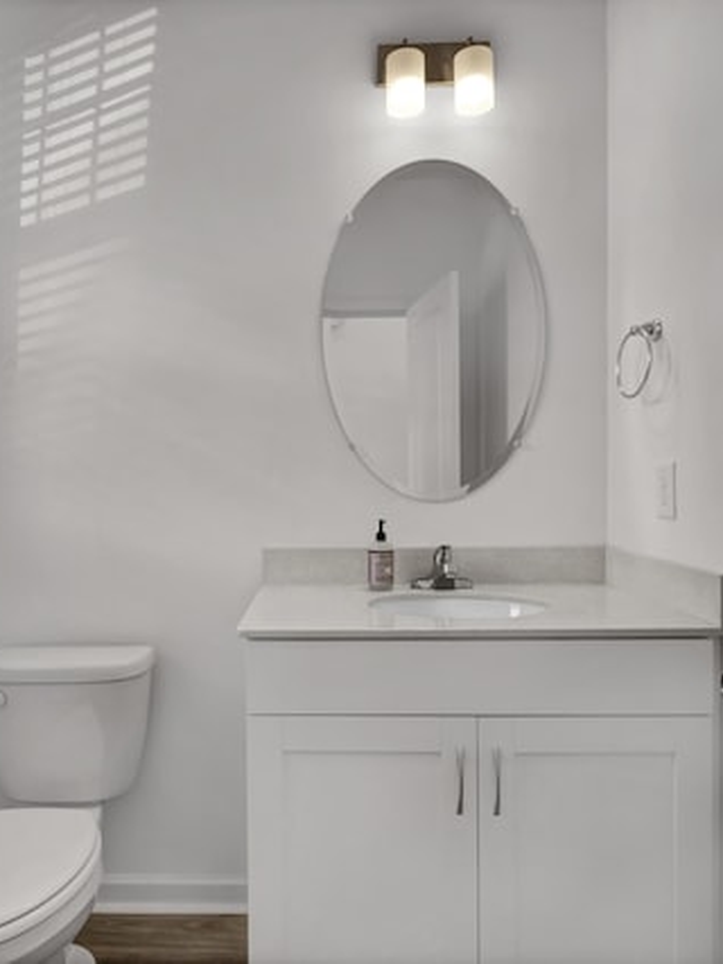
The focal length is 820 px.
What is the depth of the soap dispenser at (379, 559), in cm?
207.0
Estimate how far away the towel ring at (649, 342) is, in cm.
182.9
